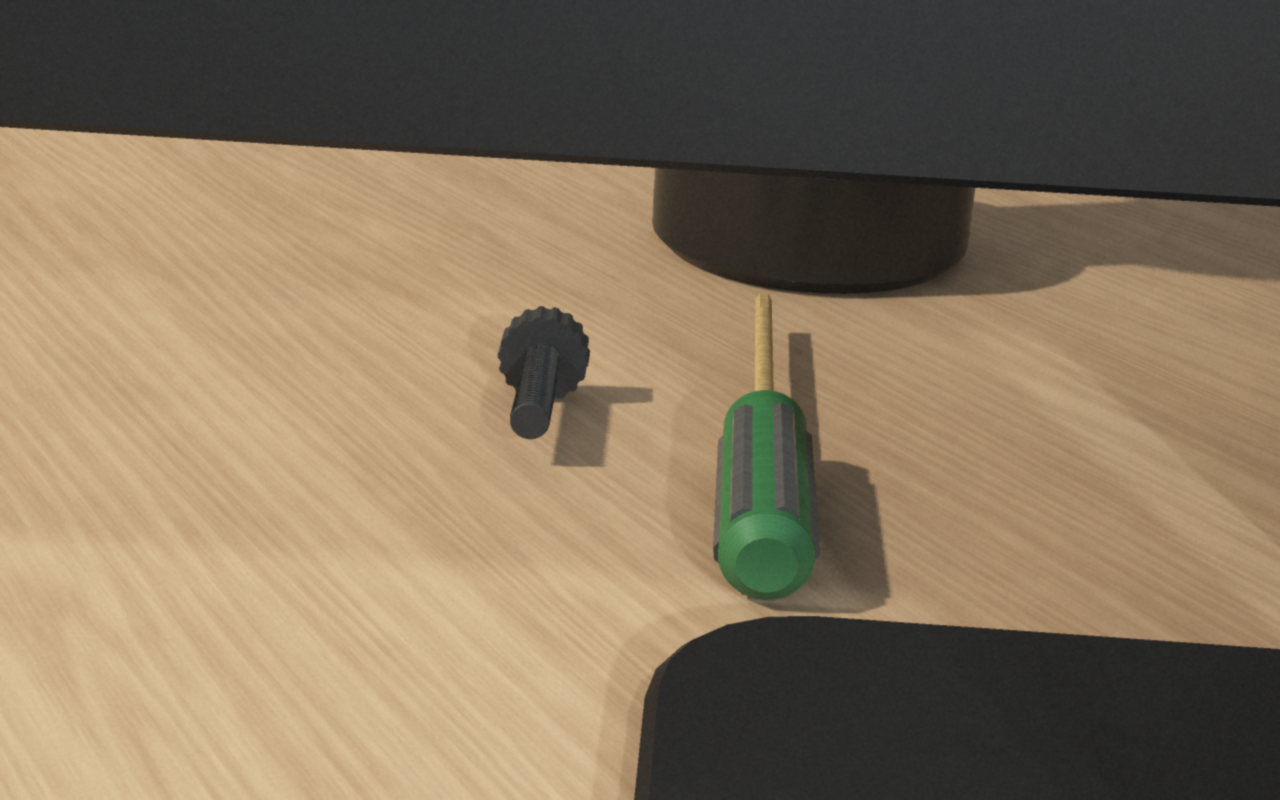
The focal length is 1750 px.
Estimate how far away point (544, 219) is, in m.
0.487
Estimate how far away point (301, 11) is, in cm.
15.4
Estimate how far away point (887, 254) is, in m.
0.437
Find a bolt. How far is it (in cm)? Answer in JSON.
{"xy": [541, 365], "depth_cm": 35.5}
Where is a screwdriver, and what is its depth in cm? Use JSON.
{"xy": [765, 484], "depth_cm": 30.1}
